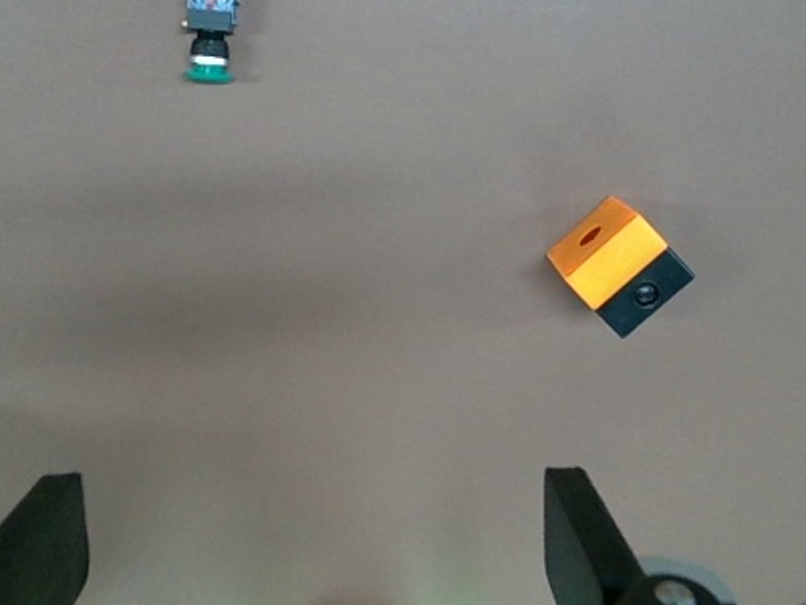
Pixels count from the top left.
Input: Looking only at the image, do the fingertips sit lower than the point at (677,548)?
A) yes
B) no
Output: B)
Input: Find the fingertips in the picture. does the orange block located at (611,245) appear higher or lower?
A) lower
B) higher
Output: B)
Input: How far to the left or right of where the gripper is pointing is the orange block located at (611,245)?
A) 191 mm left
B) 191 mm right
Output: B)
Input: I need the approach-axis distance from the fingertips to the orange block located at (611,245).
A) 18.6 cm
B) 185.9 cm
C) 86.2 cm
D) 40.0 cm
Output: D)
